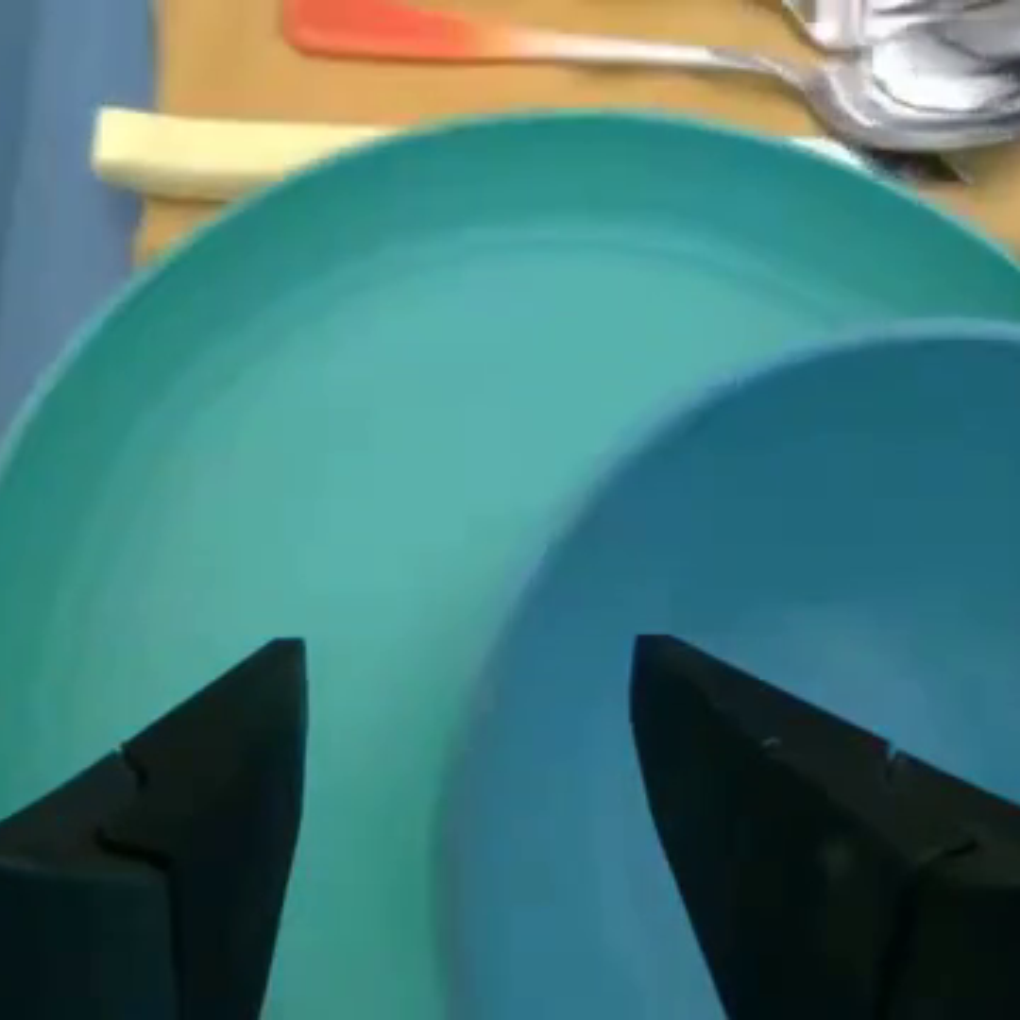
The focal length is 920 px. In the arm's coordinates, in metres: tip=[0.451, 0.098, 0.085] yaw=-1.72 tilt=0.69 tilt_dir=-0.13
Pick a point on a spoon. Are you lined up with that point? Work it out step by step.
Spoon: pixel (950, 86)
Going straight down, the gripper lands at: (438, 734)
Offset right in the picture ~ 0.124 m
Offset up in the picture ~ 0.149 m
Picture right, in the arm's axes = (cos(yaw), sin(yaw)) = (cos(-1.72), sin(-1.72)) = (-0.149, -0.989)
Picture up, in the arm's axes = (-sin(yaw), cos(yaw)) = (0.989, -0.149)
Move = offset right * picture right + offset up * picture up = 0.124 * (-0.149, -0.989) + 0.149 * (0.989, -0.149) = (0.129, -0.145) m
Target = tip + move = (0.451, 0.098) + (0.129, -0.145) = (0.580, -0.047) m
Length of the move = sqrt(0.129**2 + (-0.145)**2) = 0.194 m
Lined up (within 0.02 m)? 0.194 >= 0.02, so no
